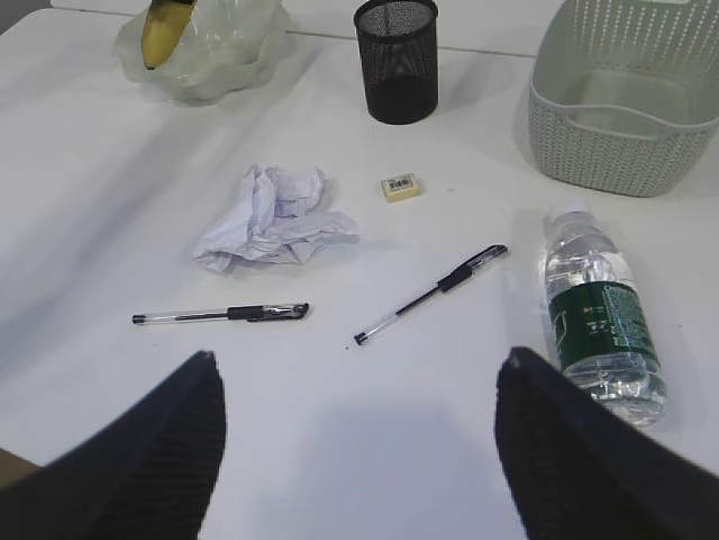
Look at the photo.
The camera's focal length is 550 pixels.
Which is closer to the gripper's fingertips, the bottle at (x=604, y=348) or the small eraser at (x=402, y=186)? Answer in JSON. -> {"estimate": "bottle"}
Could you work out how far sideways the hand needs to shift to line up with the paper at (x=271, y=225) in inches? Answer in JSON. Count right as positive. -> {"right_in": -2.6}
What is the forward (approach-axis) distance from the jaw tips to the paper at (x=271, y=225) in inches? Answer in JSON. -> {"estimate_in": 13.1}
